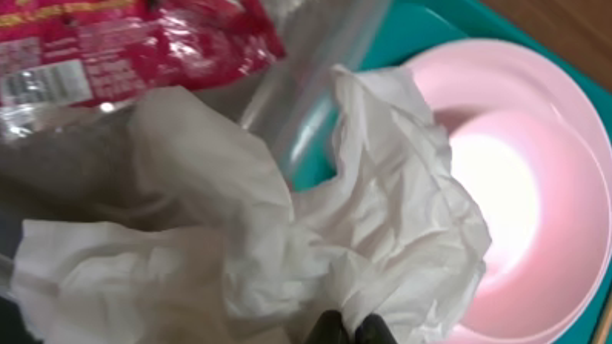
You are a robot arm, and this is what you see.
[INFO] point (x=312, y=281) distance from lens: 0.10 m.
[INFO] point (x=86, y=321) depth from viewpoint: 0.12 m.
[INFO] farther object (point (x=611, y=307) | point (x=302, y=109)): Point (x=611, y=307).
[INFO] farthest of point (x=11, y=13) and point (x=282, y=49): Point (x=282, y=49).
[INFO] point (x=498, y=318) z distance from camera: 0.28 m.
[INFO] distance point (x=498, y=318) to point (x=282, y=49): 0.19 m.
